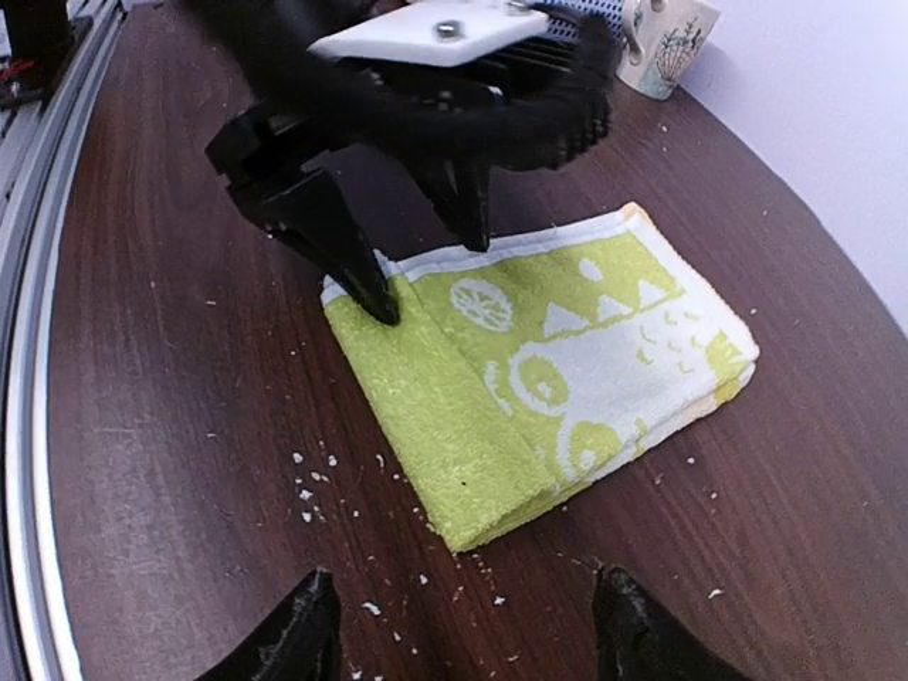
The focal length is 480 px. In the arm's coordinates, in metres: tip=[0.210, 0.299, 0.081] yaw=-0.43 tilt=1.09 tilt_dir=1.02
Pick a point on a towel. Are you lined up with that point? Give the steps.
Towel: at (546, 355)
Where the gripper would land if lowered straight down: (420, 619)
Error right in the image ~ 0.050 m
Error up in the image ~ 0.110 m
Image right, in the arm's axes = (cos(yaw), sin(yaw)) = (cos(-0.43), sin(-0.43)) = (0.909, -0.417)
Image up, in the arm's axes = (-sin(yaw), cos(yaw)) = (0.417, 0.909)
Move = error right * image right + error up * image up = 0.050 * (0.909, -0.417) + 0.110 * (0.417, 0.909) = (0.091, 0.079) m
Goal = tip + move = (0.210, 0.299) + (0.091, 0.079) = (0.301, 0.378) m
Length of the move = sqrt(0.091**2 + 0.079**2) = 0.121 m
Lined up (within 0.02 m)? 0.121 >= 0.02, so no
